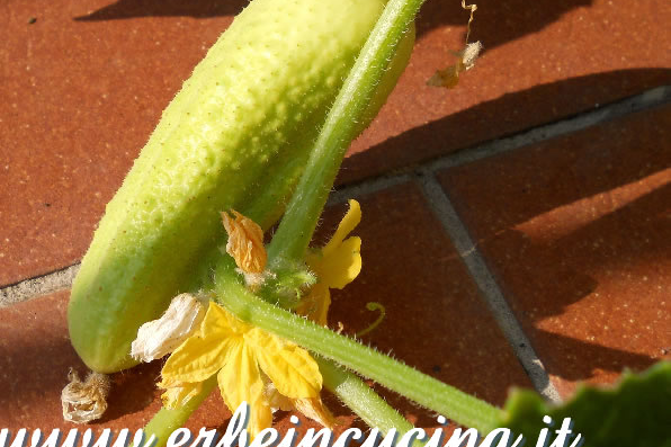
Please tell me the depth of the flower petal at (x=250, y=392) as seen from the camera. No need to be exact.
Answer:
Somewhere near 30 centimetres.
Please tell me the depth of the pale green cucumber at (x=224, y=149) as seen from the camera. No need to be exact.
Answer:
Somewhere near 33 centimetres.
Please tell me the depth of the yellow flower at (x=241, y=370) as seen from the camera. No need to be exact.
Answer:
Somewhere near 30 centimetres.
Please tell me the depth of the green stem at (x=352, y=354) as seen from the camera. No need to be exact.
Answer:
Somewhere near 29 centimetres.
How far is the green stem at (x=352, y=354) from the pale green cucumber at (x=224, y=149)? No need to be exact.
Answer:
About 6 centimetres.
